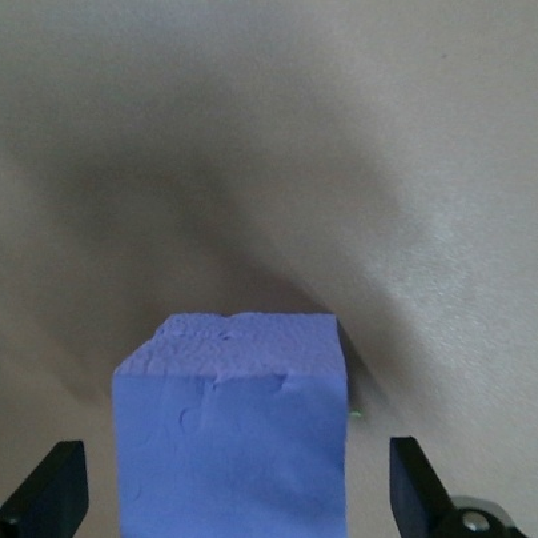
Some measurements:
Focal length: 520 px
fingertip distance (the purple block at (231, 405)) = 4.6 cm.
